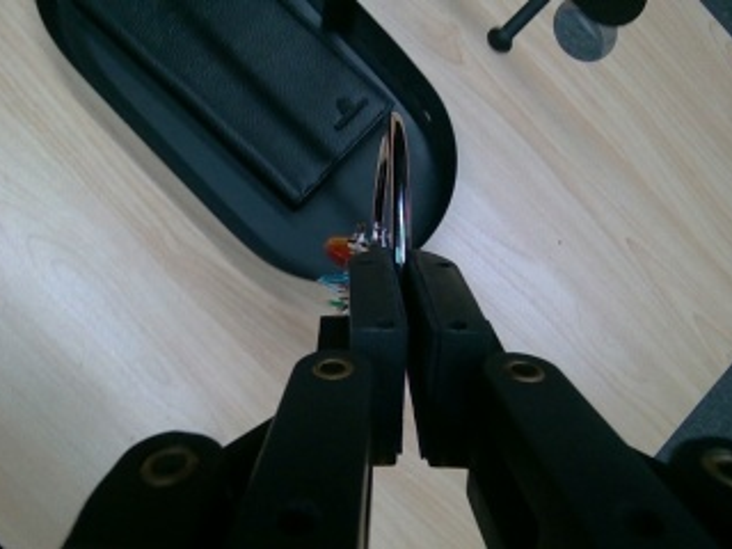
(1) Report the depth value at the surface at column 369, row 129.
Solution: 33.1 centimetres
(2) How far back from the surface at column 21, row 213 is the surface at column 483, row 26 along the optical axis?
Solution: 4.9 centimetres
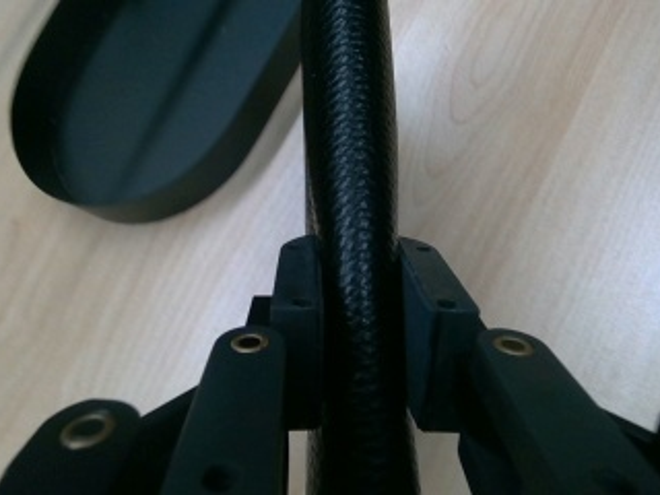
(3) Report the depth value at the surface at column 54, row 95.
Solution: 27.8 centimetres
